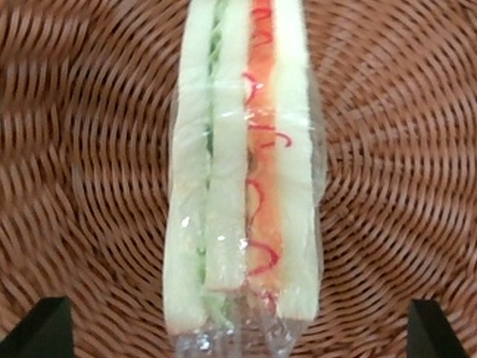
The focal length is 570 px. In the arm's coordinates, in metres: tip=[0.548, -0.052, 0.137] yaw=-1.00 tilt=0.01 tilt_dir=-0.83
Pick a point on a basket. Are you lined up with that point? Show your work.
Basket: pixel (474, 58)
Where the gripper would land: (246, 292)
Gap right in the picture: about 0.106 m
Gap up in the picture: about 0.064 m
Picture right, in the arm's axes = (cos(yaw), sin(yaw)) = (cos(-1.00), sin(-1.00)) = (0.540, -0.841)
Picture up, in the arm's axes = (-sin(yaw), cos(yaw)) = (0.841, 0.540)
Move = gap right * picture right + gap up * picture up = 0.106 * (0.540, -0.841) + 0.064 * (0.841, 0.540) = (0.111, -0.055) m
Target = tip + move = (0.548, -0.052) + (0.111, -0.055) = (0.659, -0.107) m
Length of the move = sqrt(0.111^2 + (-0.055)^2) = 0.124 m
Lined up (within 0.02 m)? 0.124 >= 0.02, so no
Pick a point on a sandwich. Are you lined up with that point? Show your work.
Sandwich: pixel (245, 161)
Where the gripper would land: (246, 292)
Gap right in the picture: about -0.001 m
Gap up in the picture: about 0.034 m
Picture right, in the arm's axes = (cos(yaw), sin(yaw)) = (cos(-1.00), sin(-1.00)) = (0.540, -0.841)
Picture up, in the arm's axes = (-sin(yaw), cos(yaw)) = (0.841, 0.540)
Move = gap right * picture right + gap up * picture up = -0.001 * (0.540, -0.841) + 0.034 * (0.841, 0.540) = (0.028, 0.019) m
Target = tip + move = (0.548, -0.052) + (0.028, 0.019) = (0.576, -0.033) m
Length of the move = sqrt(0.028^2 + 0.019^2) = 0.034 m
Lined up (within 0.02 m)? 0.034 >= 0.02, so no
